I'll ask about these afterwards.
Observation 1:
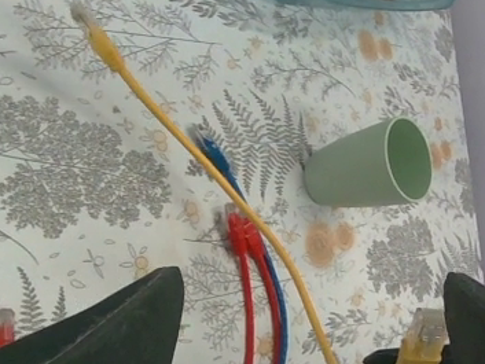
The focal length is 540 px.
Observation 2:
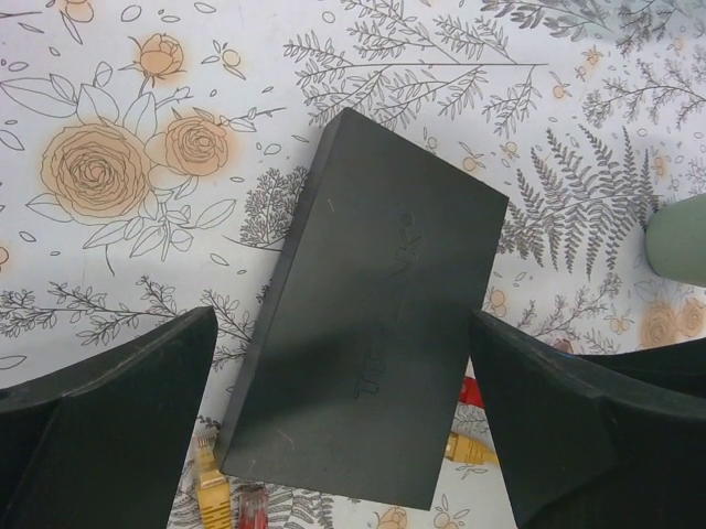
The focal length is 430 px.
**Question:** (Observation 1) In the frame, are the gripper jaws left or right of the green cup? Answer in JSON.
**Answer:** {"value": "left"}

